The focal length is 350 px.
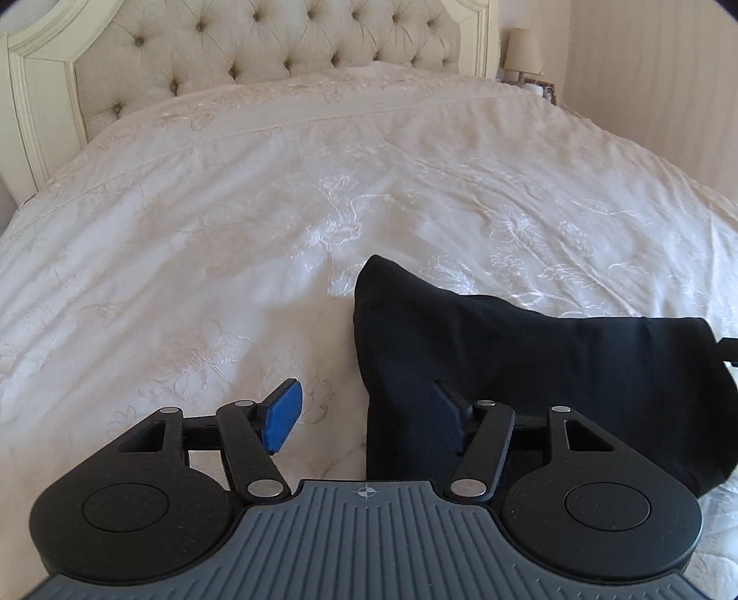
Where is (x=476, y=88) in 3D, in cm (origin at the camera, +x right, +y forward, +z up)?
(31.1, 77.9, 60.7)

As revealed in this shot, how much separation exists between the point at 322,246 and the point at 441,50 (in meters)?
1.208

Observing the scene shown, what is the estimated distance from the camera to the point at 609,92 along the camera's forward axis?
1.362 metres

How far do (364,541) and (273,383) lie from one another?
166 millimetres

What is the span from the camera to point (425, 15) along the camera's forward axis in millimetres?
894

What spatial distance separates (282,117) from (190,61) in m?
0.436

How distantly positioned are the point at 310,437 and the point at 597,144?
964 mm

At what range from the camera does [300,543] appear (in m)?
0.046

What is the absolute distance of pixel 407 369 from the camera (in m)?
0.189

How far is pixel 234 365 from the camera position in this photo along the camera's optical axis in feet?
0.698

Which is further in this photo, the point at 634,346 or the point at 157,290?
the point at 157,290

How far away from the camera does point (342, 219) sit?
345 mm

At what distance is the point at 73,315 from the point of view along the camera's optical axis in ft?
0.820

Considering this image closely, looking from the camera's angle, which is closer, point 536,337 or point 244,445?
point 244,445

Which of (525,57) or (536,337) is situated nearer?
(536,337)

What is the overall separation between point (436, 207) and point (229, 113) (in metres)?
0.423

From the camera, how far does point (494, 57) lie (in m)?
1.197

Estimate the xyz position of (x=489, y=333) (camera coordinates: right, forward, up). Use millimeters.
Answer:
(74, 196, -16)

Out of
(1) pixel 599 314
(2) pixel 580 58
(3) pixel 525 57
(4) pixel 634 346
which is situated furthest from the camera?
(2) pixel 580 58

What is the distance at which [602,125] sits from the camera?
1518mm

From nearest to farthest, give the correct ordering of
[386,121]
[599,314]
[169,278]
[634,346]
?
[634,346], [599,314], [169,278], [386,121]

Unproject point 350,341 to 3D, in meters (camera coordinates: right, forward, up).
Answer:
(-0.010, 0.230, -0.023)

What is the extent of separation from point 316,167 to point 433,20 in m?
1.046
